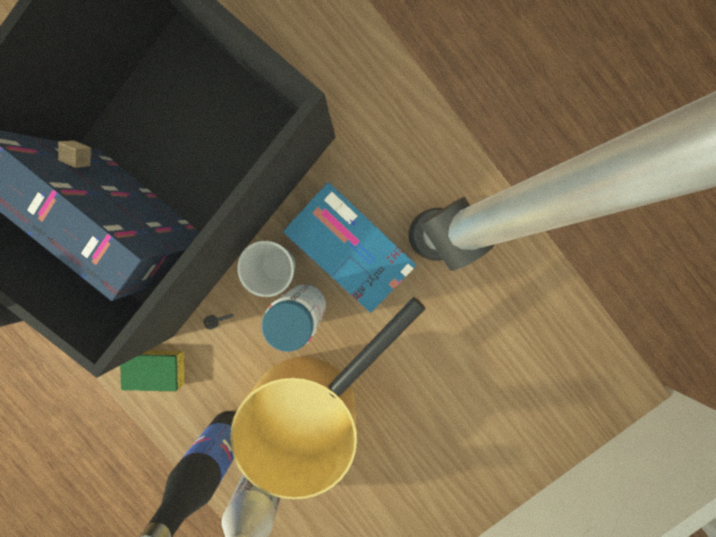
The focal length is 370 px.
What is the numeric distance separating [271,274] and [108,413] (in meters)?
1.135

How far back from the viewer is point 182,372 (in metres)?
0.578

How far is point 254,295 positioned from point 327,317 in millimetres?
118

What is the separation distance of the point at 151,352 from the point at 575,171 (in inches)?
23.70

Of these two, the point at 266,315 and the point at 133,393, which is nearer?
the point at 266,315

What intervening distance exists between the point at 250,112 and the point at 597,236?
1.164 metres

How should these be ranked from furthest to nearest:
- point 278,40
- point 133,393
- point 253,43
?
point 133,393 > point 278,40 > point 253,43

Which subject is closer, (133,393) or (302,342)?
(302,342)

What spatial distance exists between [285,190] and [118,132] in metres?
0.273

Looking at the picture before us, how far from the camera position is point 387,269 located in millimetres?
504

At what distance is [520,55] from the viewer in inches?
45.94

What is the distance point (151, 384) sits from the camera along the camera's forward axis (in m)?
0.561

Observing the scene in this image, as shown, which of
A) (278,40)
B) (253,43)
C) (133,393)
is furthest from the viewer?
(133,393)

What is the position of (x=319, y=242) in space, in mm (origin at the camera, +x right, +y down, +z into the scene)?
(-52, -35, 501)

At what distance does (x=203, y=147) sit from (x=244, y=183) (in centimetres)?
21.5

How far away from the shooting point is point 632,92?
117.4cm

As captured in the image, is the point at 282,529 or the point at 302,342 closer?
the point at 302,342

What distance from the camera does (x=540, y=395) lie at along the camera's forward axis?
1.921ft

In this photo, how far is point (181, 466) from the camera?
0.452 m

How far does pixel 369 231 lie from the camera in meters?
0.499

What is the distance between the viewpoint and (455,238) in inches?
15.45

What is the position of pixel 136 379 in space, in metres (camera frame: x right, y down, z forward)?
(-0.336, 0.168, 0.560)

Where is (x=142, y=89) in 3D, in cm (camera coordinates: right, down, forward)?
(-31.9, -26.6, 54.7)
